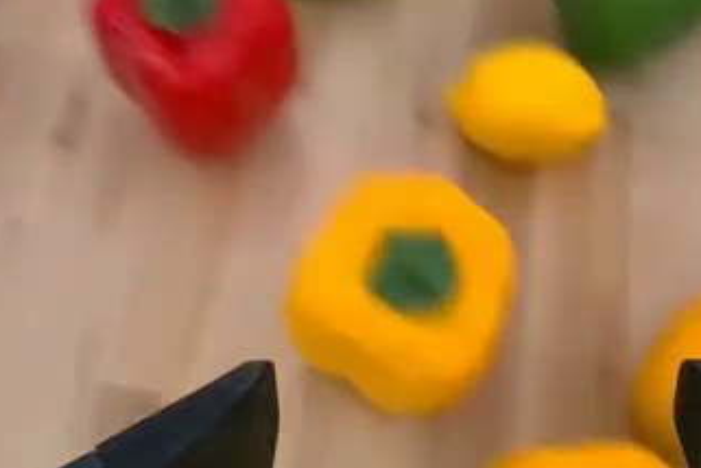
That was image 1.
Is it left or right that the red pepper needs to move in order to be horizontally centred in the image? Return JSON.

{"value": "right"}

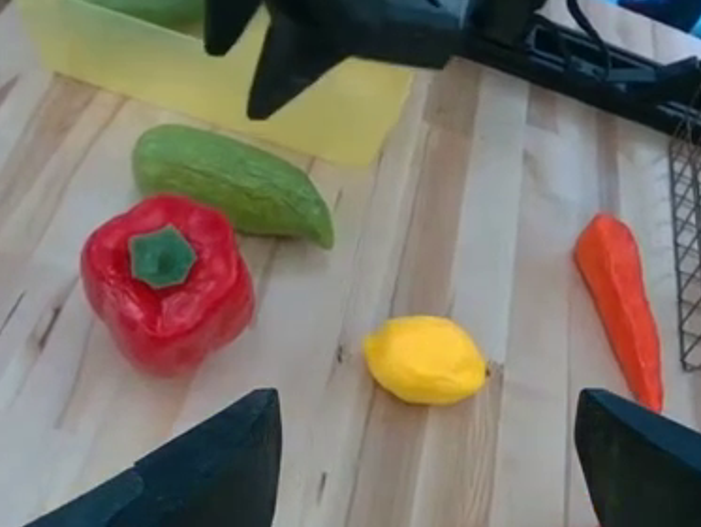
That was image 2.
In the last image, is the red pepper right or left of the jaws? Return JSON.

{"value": "left"}

